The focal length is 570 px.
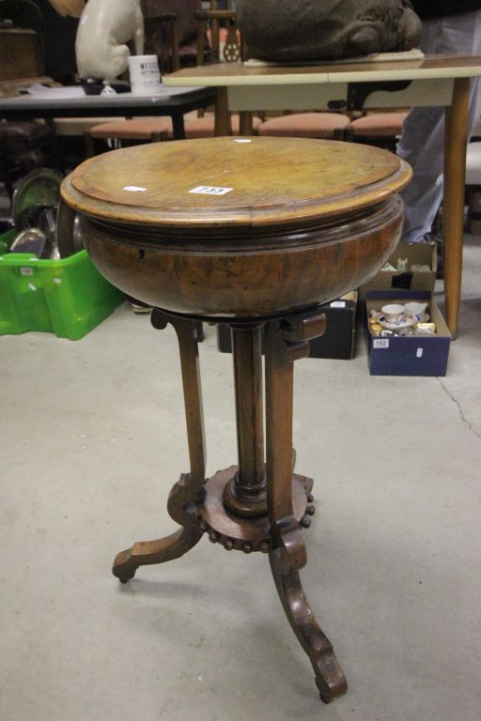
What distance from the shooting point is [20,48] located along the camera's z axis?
2529 millimetres

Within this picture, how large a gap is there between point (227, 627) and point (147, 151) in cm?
84

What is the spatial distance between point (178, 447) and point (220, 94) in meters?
1.18

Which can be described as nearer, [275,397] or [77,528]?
[275,397]

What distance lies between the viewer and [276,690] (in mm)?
926

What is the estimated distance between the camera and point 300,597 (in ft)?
3.10

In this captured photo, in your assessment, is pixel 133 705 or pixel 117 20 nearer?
pixel 133 705

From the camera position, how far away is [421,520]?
1.23 m

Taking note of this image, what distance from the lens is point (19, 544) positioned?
1222mm

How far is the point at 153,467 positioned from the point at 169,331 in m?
0.77

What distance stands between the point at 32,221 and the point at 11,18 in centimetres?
134

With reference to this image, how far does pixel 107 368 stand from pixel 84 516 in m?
0.67

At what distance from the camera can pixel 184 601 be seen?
1084mm

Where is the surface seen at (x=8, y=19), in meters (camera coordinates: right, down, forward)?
(-1.19, -1.75, 2.91)

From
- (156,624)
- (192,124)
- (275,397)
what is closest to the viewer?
(275,397)

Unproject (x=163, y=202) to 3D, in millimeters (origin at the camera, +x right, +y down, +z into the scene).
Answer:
(-83, -171, 615)

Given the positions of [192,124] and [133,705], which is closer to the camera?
[133,705]

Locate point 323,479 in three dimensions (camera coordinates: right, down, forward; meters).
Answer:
(0.20, 0.28, 1.36)

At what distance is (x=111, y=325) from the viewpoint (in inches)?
84.9

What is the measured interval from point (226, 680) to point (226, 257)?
2.38 feet

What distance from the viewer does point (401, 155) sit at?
2.36 metres

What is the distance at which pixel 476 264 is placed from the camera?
247 cm

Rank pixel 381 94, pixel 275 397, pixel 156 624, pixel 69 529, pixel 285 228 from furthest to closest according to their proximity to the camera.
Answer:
pixel 381 94, pixel 69 529, pixel 156 624, pixel 275 397, pixel 285 228
